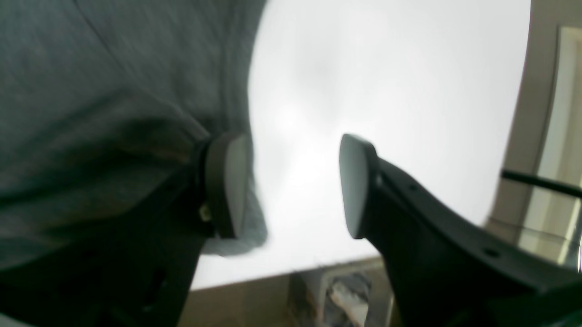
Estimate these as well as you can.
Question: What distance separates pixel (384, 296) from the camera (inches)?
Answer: 37.2 inches

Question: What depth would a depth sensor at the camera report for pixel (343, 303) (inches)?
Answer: 34.4 inches

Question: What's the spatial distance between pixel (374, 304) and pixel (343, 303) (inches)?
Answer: 5.6 inches

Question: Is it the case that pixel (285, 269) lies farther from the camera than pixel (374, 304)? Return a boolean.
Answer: false

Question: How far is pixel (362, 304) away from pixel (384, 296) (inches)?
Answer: 4.2 inches

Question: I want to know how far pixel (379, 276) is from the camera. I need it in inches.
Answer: 36.4 inches

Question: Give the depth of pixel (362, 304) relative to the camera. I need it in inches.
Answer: 35.6 inches

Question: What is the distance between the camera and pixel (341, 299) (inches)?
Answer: 34.1 inches

